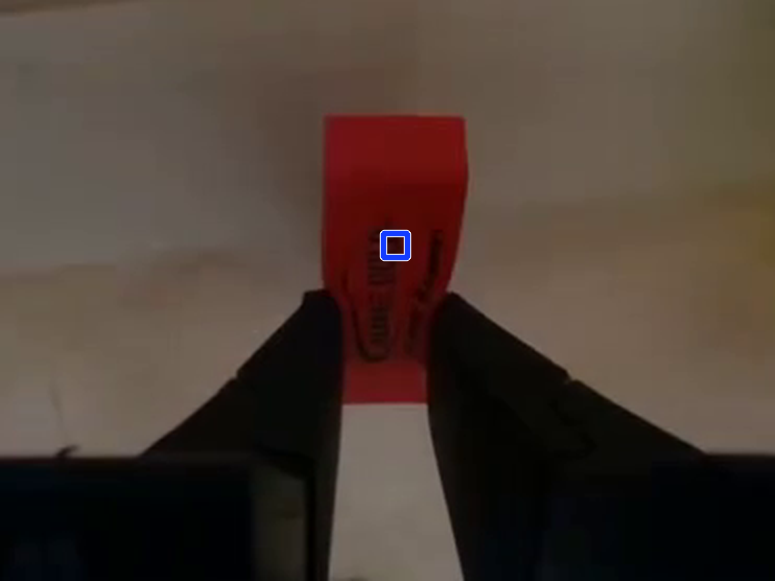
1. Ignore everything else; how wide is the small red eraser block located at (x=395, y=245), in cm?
1.8
